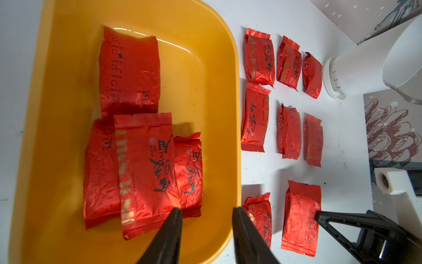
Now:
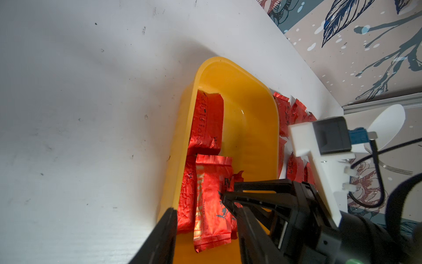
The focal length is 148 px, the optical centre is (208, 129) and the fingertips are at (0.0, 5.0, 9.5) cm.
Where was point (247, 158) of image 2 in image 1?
[207, 116]
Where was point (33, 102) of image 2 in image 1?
out of view
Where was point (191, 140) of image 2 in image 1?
[103, 98]
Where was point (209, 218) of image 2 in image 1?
[143, 195]
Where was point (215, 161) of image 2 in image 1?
[143, 121]
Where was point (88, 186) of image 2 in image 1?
out of view
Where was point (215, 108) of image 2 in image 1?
[140, 51]
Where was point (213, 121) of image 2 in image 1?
[138, 70]
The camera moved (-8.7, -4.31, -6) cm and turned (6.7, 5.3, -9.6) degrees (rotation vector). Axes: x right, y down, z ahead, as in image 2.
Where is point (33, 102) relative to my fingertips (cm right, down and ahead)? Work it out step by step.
In image 1: out of view, so can't triangulate
Depth by eye ≈ 13.4 cm
Right of the camera ≈ -15.9 cm
Down from the camera ≈ -2.2 cm
From the fingertips = (right, down, depth) − fingertips = (-15.9, -2.2, 13.4) − (0.0, 5.0, 9.5) = (-15.9, -7.2, 3.9) cm
Between the fingers? no
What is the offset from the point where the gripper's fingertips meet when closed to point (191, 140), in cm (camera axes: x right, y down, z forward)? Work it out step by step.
In image 1: (103, 98)
Lens distortion: small
With the camera's turn undone = (103, 98) rotated by (-6.7, -5.3, 9.6) degrees = (90, 95)
Shift in x = 90 − 191 = -101 px
Pixels from centre = 90 − 208 = -118 px
Depth = (focal length × move right − pixels from centre × move ahead) / shift = (148 × (-8.7) − (-118) × (-6)) / (-101) = (-1287.6 − 708) / (-101) = -1995.6 / (-101) = 19.8 cm
Right of the camera = (x − centre x) × depth / focal length = (191 − 208) × 19.8 / 148 = -2.3 cm
Down from the camera = (y − centre y) × depth / focal length = (140 − 129) × 19.8 / 148 = 1.5 cm
From the fingertips = (right, down, depth) − fingertips = (-2.3, 1.5, 19.8) − (0.0, 5.0, 9.5) = (-2.3, -3.5, 10.3) cm
Between the fingers? no
